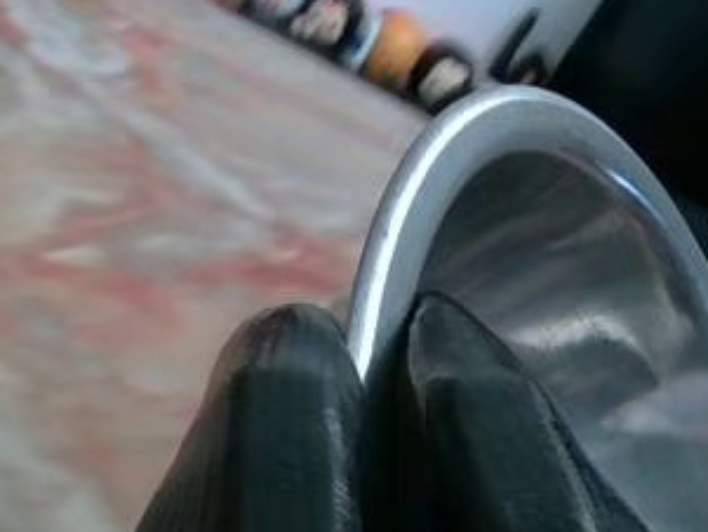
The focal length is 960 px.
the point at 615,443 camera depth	177 millimeters
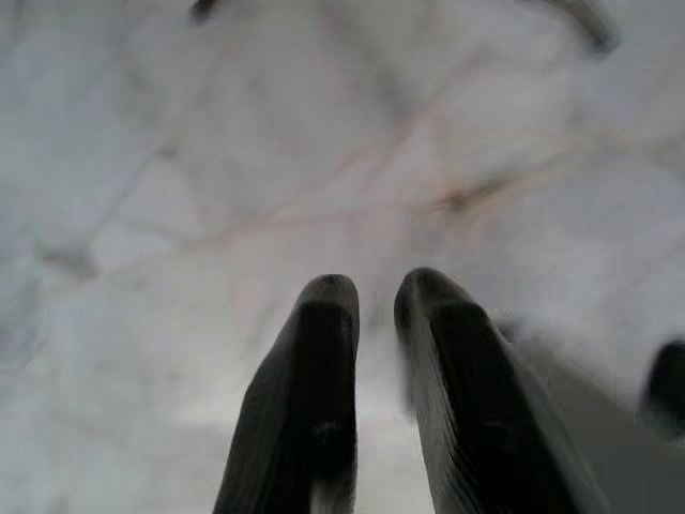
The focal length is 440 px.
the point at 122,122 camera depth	820 millimeters
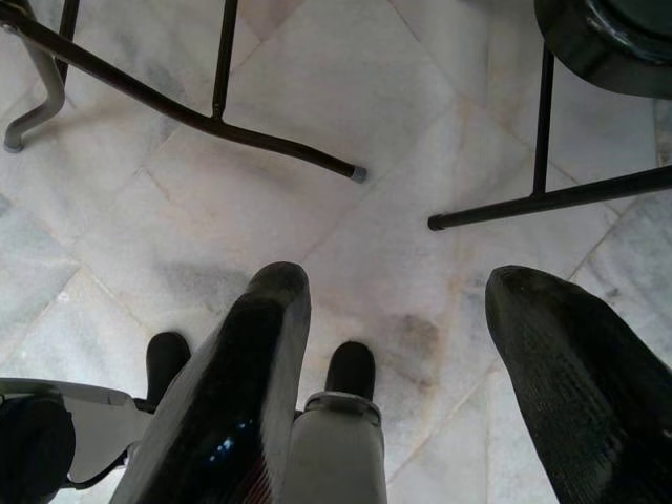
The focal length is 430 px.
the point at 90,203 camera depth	714 millimeters
